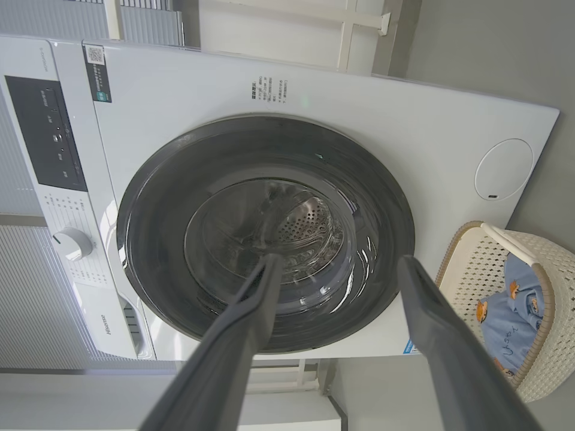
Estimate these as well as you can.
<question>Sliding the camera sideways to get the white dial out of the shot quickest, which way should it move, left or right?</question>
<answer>right</answer>
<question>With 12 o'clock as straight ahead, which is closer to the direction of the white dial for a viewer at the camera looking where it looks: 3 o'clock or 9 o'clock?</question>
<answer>9 o'clock</answer>
